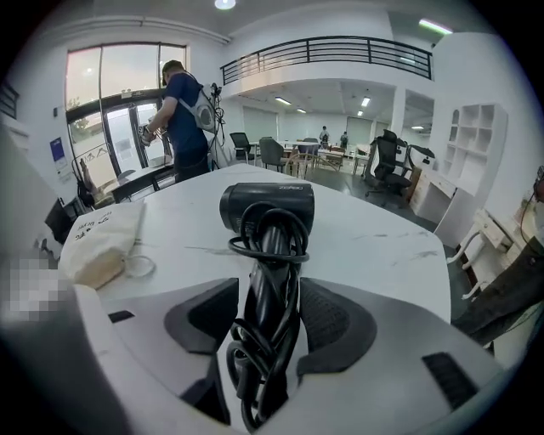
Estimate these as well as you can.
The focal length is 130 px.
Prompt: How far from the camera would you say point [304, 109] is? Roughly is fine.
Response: about 4.37 m

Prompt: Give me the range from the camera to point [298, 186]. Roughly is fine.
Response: about 0.15 m

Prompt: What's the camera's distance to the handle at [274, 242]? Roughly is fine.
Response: about 0.11 m

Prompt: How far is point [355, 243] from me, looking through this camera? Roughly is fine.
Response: about 0.16 m

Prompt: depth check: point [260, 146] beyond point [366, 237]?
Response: yep

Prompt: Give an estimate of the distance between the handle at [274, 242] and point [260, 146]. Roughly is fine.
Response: about 2.09 m

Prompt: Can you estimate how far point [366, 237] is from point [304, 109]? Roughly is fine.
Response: about 6.24 m

